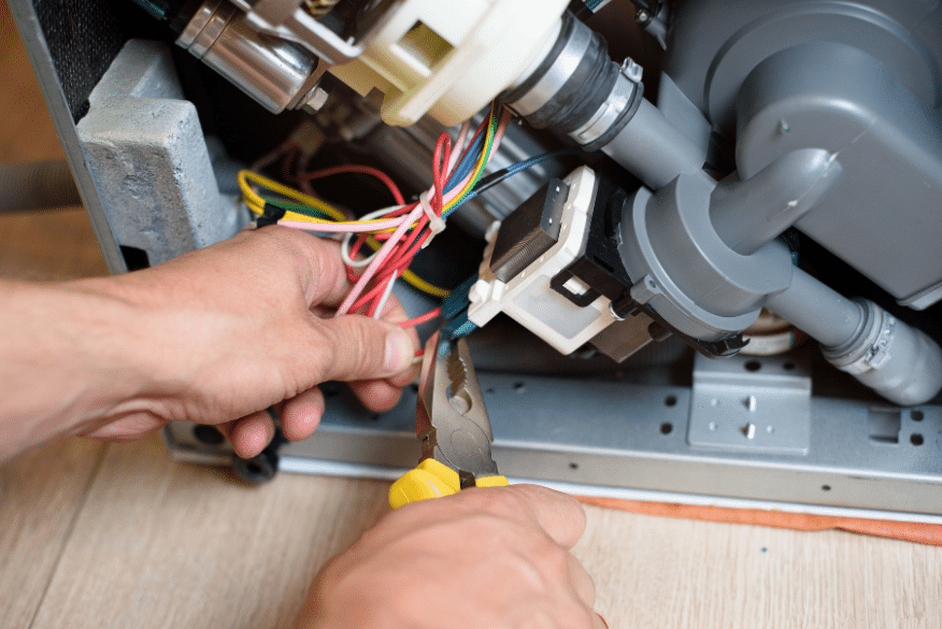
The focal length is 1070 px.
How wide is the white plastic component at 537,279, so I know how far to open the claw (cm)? approximately 6.9 cm
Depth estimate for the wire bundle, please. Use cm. approximately 50.7 cm
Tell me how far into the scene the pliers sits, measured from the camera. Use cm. approximately 49.7 cm
